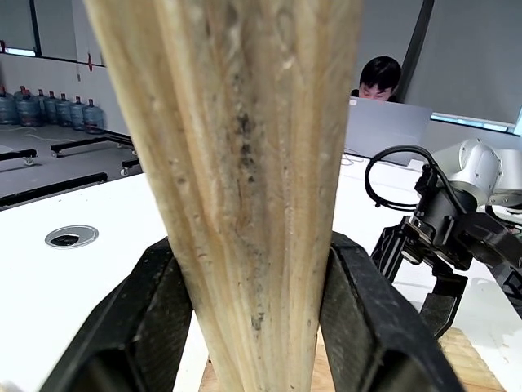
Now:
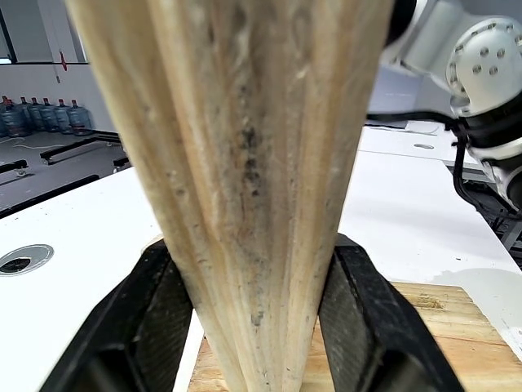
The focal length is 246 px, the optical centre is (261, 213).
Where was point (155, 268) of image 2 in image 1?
on the gripper
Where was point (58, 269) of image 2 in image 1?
[104, 248]
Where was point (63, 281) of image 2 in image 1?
[109, 258]
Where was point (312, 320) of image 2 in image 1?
on the gripper
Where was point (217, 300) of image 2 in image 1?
on the gripper
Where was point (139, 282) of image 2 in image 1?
on the gripper
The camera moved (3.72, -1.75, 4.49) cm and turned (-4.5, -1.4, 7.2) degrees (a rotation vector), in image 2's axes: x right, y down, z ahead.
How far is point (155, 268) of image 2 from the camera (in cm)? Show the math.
Same point in image 1: it moves with the camera, so can't triangulate
Depth by eye ~ 6.4 cm
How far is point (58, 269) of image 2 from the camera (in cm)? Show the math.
Same point in image 1: (104, 248)
Lens distortion: small
With the camera's turn undone = (104, 248) rotated by (4.5, 1.4, -7.2) degrees = (118, 247)
Shift in x = 118 - 58 = 60 px
Pixels from centre = 118 - 261 = -143 px
Depth = (focal length * move right - pixels from centre * move ahead) / shift = (246 * 3.72 - (-143) * 4.49) / 60 = (915.12 - (-642.07)) / 60 = 1557.19 / 60 = 26.0 cm
